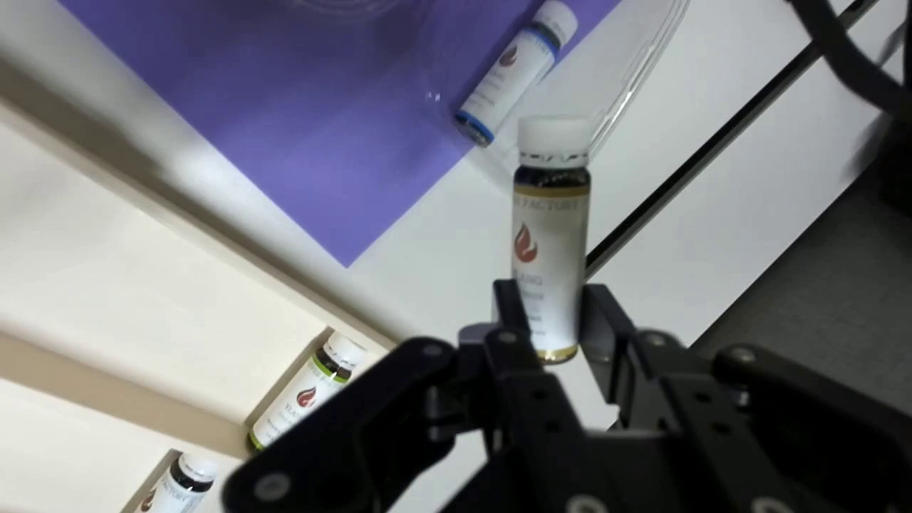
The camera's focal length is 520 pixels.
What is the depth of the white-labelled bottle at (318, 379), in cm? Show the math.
Actual size ≈ 7.6 cm
Edges: (254, 446), (354, 343)
Apparent size = √((354 - 254)² + (446 - 343)²) = 144 px
Depth = focal length × actual size / apparent size = 520 × 7.6 / 144 = 27.4 cm
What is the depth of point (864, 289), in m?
0.454
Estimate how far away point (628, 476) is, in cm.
8.7
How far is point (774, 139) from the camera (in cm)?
41.9
